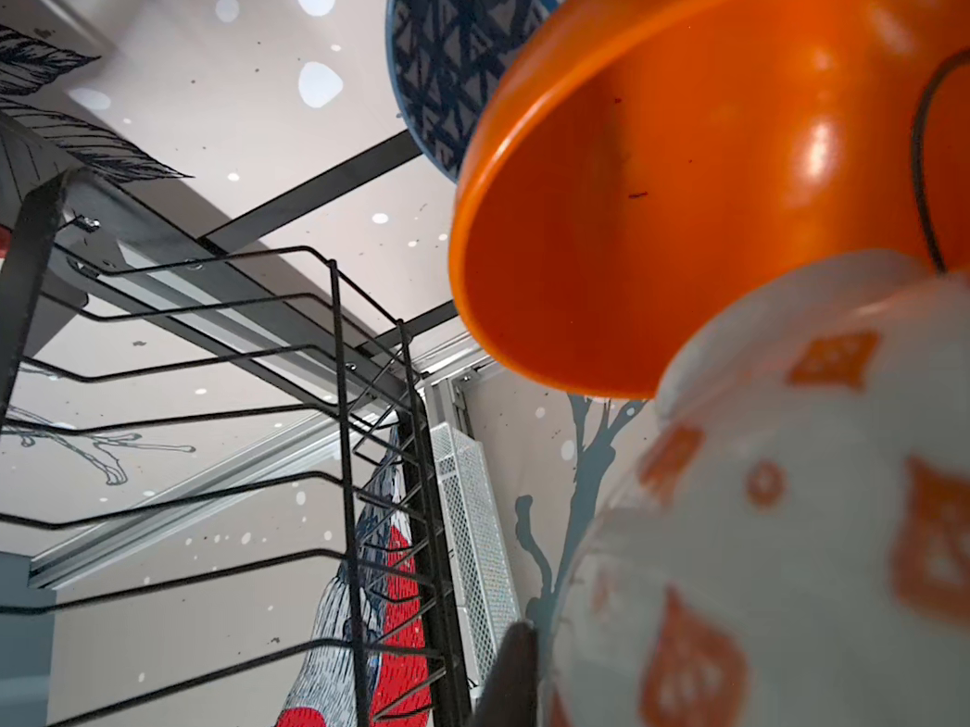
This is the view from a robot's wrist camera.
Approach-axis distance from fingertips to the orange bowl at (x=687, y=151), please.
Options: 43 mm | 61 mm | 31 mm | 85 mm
85 mm
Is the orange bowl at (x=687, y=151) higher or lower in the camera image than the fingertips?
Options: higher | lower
higher
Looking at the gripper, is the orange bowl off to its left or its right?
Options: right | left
right
